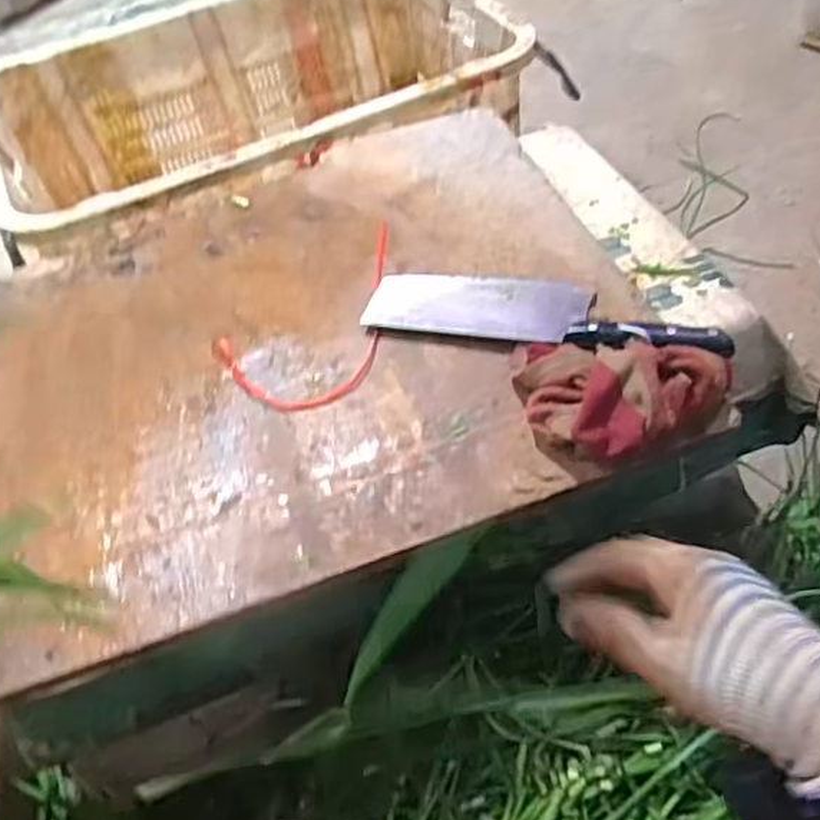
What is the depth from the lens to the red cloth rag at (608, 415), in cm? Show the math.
Edges: (512, 389), (732, 381)
Real size across the line of sight ≈ 15.1 cm
Size in pixels = √((732 - 512)² + (389 - 381)²) = 220 px
Focal length ≈ 810 px
Depth = focal length × real size / size in pixels = 810 × 15.1 / 220 = 55.6 cm
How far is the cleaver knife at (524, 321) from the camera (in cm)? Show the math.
Edges: (361, 314), (733, 341)
Real size across the line of sight ≈ 29.4 cm
Size in pixels = √((733 - 361)² + (341 - 314)²) = 373 px
Depth = focal length × real size / size in pixels = 810 × 29.4 / 373 = 63.8 cm
